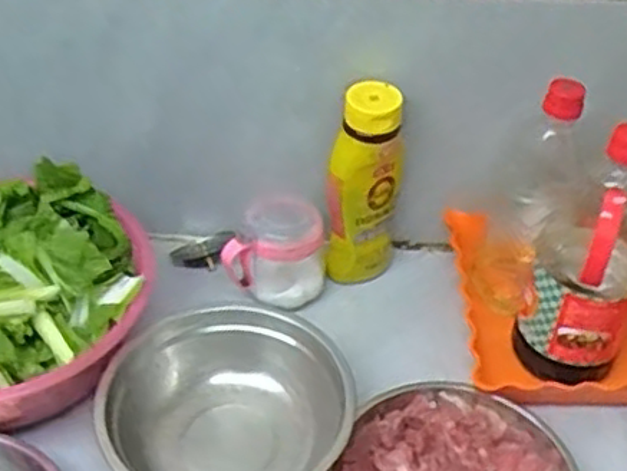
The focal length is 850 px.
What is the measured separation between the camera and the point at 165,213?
104.7cm

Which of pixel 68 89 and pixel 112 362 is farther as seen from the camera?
pixel 68 89

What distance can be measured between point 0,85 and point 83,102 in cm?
8.5

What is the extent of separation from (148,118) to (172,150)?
0.167ft

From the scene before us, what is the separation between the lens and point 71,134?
3.176 feet

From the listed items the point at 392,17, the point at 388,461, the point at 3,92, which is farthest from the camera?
the point at 3,92

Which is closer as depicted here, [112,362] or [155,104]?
[112,362]

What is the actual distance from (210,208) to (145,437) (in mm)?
356

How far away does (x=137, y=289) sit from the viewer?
2.552 feet

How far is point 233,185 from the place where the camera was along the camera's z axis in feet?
3.326

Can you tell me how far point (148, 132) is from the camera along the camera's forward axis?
97.0 centimetres

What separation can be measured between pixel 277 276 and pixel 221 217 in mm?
170

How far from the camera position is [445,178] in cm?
93.8

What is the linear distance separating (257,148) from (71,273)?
0.954 ft

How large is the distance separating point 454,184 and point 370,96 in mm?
176

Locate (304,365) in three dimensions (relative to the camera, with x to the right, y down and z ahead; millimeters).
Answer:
(-8, 120, 788)

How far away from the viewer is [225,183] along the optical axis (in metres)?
1.013

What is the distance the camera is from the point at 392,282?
0.947m

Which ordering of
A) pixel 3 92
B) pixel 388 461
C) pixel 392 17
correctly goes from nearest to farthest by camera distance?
pixel 388 461, pixel 392 17, pixel 3 92

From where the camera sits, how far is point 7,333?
28.48 inches

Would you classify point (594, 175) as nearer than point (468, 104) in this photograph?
Yes

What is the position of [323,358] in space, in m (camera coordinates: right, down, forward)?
(0.009, 0.109, 0.761)

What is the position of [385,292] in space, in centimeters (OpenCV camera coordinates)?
(7.9, 6.2, 93.4)
